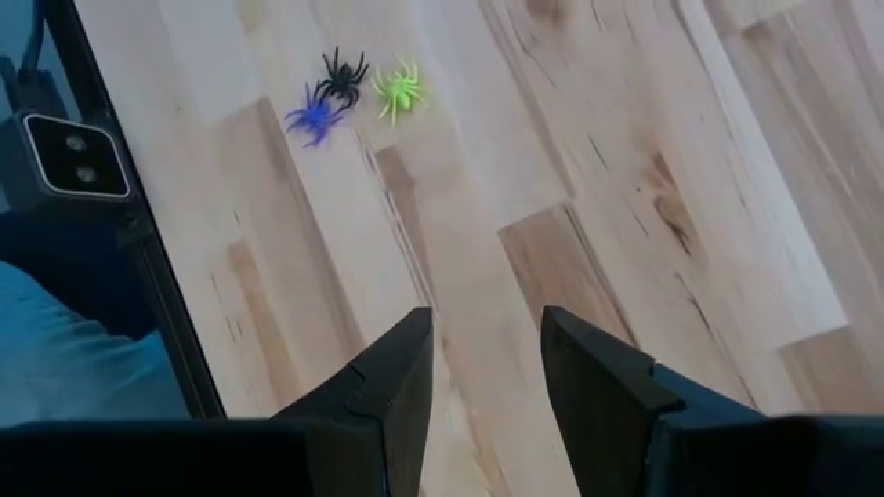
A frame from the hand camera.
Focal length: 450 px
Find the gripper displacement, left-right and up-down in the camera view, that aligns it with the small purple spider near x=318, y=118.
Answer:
0.083 meters left and 0.036 meters up
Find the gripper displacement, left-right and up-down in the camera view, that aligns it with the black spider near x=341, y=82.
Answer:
0.070 meters left and 0.055 meters up
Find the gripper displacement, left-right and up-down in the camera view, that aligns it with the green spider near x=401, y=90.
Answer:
0.037 meters left and 0.051 meters up
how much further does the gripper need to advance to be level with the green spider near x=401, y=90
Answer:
~0.155 meters
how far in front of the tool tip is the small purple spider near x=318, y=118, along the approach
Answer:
~0.161 meters
